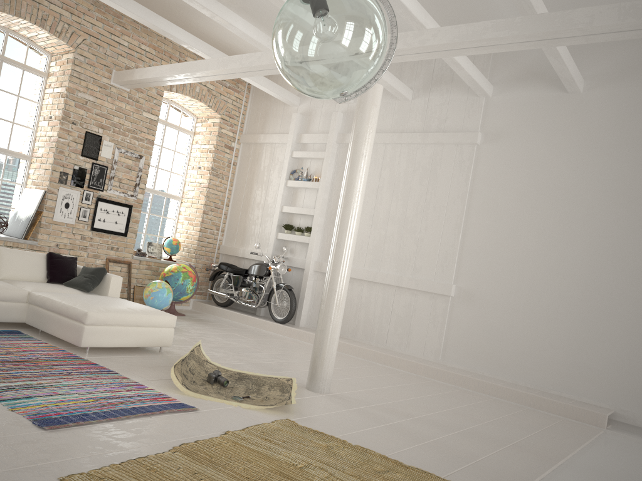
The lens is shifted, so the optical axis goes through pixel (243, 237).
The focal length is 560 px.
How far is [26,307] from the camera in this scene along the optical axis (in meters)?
5.86

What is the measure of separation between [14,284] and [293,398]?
339 cm

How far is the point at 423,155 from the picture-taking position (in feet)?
28.3

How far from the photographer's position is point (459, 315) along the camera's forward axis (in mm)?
7956

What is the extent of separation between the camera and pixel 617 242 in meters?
6.87

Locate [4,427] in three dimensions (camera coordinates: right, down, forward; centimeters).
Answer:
(-134, 106, 311)

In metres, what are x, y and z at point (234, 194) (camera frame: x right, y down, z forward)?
(-0.18, -0.86, 11.08)

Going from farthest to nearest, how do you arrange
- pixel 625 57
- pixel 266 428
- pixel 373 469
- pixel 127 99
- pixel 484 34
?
1. pixel 127 99
2. pixel 625 57
3. pixel 484 34
4. pixel 266 428
5. pixel 373 469

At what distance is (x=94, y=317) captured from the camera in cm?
523

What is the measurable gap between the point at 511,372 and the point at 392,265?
2247 mm

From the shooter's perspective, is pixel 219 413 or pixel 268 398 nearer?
pixel 219 413

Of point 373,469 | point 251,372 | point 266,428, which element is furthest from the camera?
point 251,372

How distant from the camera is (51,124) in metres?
8.36

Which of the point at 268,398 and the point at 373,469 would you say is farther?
the point at 268,398

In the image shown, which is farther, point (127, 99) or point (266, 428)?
point (127, 99)

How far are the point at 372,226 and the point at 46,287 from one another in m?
5.17

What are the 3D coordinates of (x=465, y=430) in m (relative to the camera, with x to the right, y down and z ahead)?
(1.99, 1.73, 5.01)

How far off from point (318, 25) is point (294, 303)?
724 centimetres

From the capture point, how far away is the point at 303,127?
33.5ft

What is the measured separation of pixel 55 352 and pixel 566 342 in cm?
612

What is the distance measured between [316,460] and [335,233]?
2555 millimetres

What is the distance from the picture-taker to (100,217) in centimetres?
889

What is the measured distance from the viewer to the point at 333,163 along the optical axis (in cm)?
966
